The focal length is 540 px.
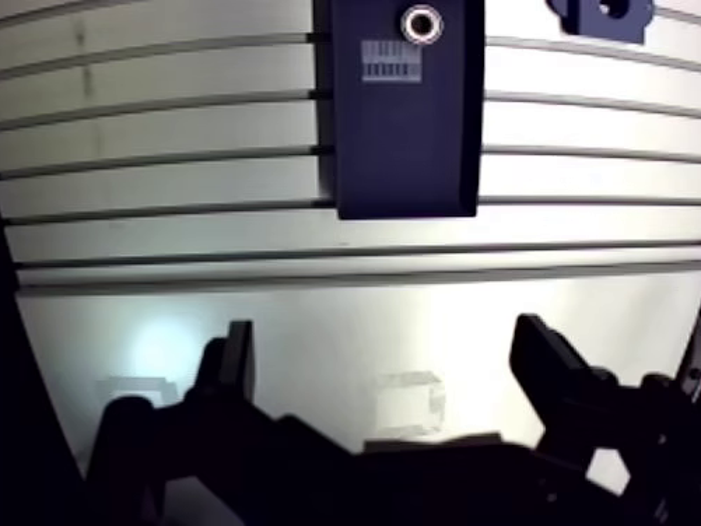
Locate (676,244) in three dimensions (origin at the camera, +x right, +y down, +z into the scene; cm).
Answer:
(38.4, -2.3, 54.5)

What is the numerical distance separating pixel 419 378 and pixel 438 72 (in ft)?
1.053

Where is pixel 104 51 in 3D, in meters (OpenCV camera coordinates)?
(-0.210, -0.187, 0.405)

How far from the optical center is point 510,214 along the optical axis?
508 mm

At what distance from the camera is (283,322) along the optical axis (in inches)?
20.79

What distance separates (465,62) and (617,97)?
0.544ft

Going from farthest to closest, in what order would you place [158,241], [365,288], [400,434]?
1. [400,434]
2. [365,288]
3. [158,241]

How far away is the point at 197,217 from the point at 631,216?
0.446m

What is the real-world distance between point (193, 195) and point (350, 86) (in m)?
0.171

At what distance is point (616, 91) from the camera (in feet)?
1.507

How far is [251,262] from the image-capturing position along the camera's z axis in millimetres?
508

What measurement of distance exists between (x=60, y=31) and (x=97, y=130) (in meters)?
0.100

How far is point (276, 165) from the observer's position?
467mm

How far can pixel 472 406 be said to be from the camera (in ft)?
1.984

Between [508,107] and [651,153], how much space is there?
0.180 meters

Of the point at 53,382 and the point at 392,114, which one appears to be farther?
the point at 53,382

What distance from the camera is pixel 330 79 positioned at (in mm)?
425

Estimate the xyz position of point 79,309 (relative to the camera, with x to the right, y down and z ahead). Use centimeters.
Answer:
(-27.6, 4.8, 49.9)

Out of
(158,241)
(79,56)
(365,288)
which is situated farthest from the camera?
(365,288)

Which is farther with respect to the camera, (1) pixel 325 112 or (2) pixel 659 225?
(2) pixel 659 225

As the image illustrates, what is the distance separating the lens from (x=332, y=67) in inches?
16.09

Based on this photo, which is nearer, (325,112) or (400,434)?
(325,112)

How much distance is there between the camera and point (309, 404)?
577 millimetres
